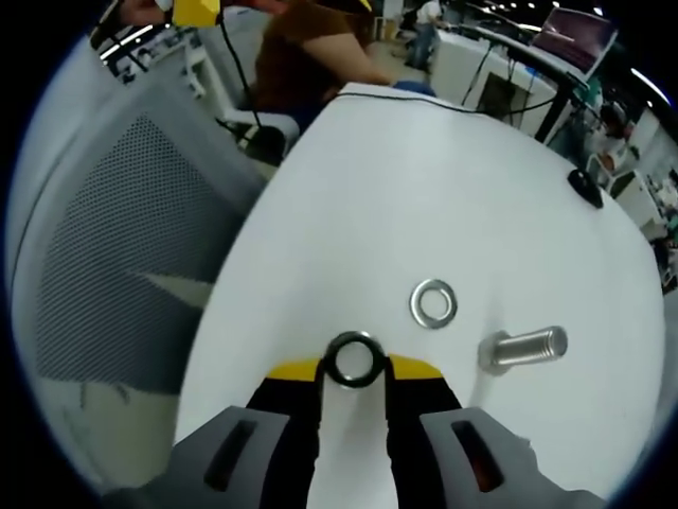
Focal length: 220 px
Prompt: For this photo, is the large upright bolt @ column 521, row 348 or pixel column 236, row 370 closer to the camera?
Response: The large upright bolt @ column 521, row 348

Prompt: For this photo, is pixel column 251, row 356 or pixel column 435, row 226 closer to the camera?
Response: Pixel column 251, row 356

Prompt: For this photo, is pixel column 494, row 167 or pixel column 361, row 277 closer to the camera?
Response: Pixel column 361, row 277

